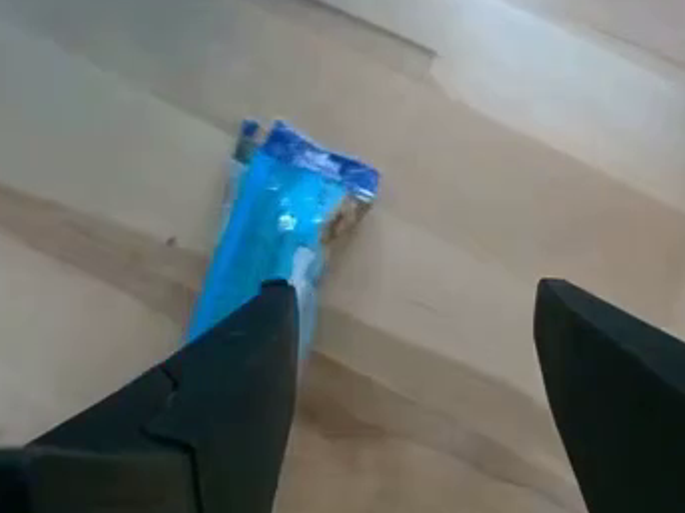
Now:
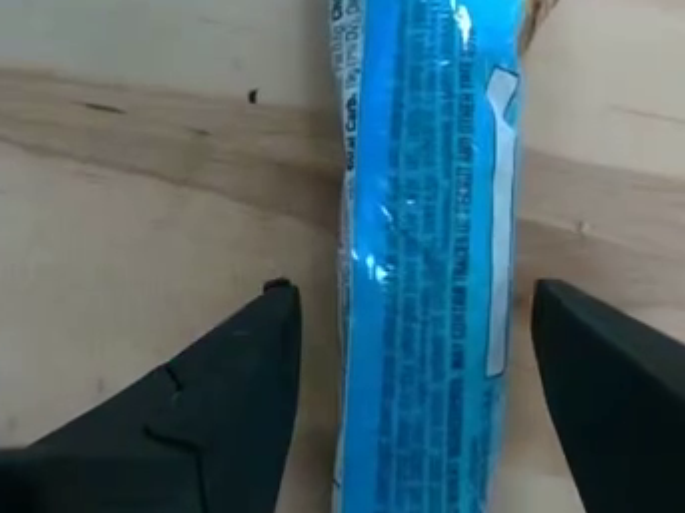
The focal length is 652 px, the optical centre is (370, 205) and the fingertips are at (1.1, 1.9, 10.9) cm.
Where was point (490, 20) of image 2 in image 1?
[305, 218]
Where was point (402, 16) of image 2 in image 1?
[254, 206]
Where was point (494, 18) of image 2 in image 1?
[307, 218]
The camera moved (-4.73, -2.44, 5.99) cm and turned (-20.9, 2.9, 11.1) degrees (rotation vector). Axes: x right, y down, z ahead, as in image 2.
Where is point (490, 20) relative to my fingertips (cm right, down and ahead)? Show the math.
Match in image 1: (305, 218)
Lens distortion: small
With the camera's turn undone = (305, 218) rotated by (20.9, -2.9, -11.1) degrees = (246, -11)
Parallax in x = 246 - 490 = -244 px
Pixels from centre = 246 - 370 = -124 px
Depth = (focal length * move right - pixels from centre * move ahead) / parallax = (652 * (-4.73) - (-124) * 5.99) / (-244) = (-3083.96 - (-742.76)) / (-244) = -2341.2 / (-244) = 9.6 cm
Right of the camera = (x - centre x) * depth / focal length = (490 - 370) * 9.6 / 652 = 1.8 cm
Down from the camera = (y - centre y) * depth / focal length = (20 - 205) * 9.6 / 652 = -2.7 cm
Offset = (right, down, depth) - fingertips = (1.8, -2.7, 9.6) - (1.1, 1.9, 10.9) = (0.7, -4.6, -1.3) cm
If I closed now, would that point be between the fingertips? no
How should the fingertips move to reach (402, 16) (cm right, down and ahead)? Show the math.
Match in image 1: (254, 206)
Lens distortion: small
With the camera's turn undone = (254, 206) rotated by (20.9, -2.9, -11.1) degrees = (189, -14)
Parallax in x = 189 - 402 = -213 px
Pixels from centre = 189 - 370 = -181 px
Depth = (focal length * move right - pixels from centre * move ahead) / parallax = (652 * (-4.73) - (-181) * 5.99) / (-213) = (-3083.96 - (-1084.19)) / (-213) = -1999.77 / (-213) = 9.4 cm
Right of the camera = (x - centre x) * depth / focal length = (402 - 370) * 9.4 / 652 = 0.5 cm
Down from the camera = (y - centre y) * depth / focal length = (16 - 205) * 9.4 / 652 = -2.7 cm
Offset = (right, down, depth) - fingertips = (0.5, -2.7, 9.4) - (1.1, 1.9, 10.9) = (-0.6, -4.6, -1.5) cm
If I closed now, would that point be between the fingertips? no
